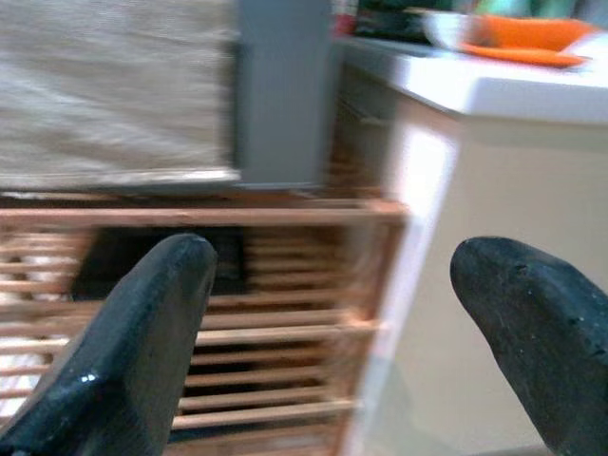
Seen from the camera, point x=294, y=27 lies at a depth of 14 in.
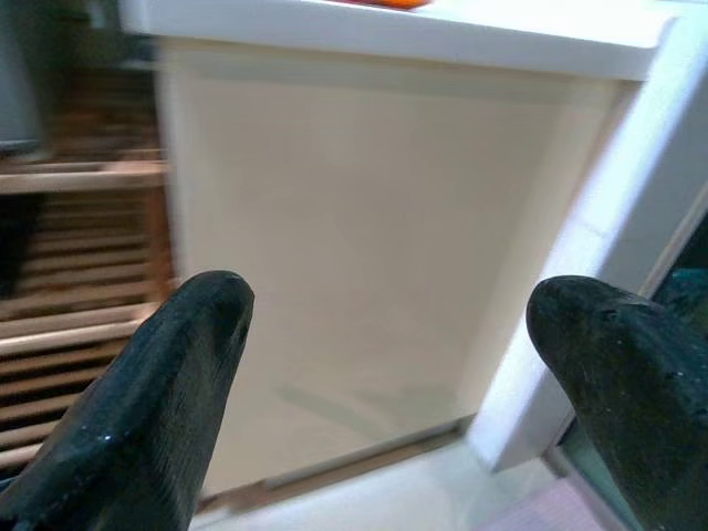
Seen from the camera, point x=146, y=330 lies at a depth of 3 in.
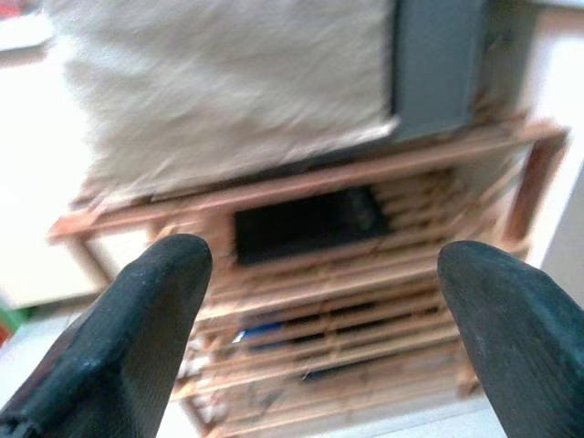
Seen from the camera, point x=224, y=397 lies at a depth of 30 in.
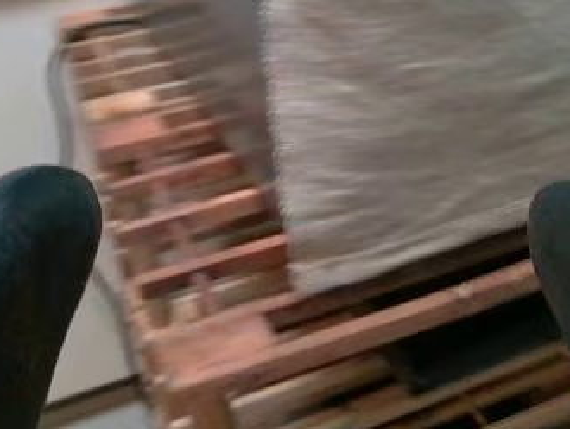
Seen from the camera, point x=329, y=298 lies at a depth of 13 in.
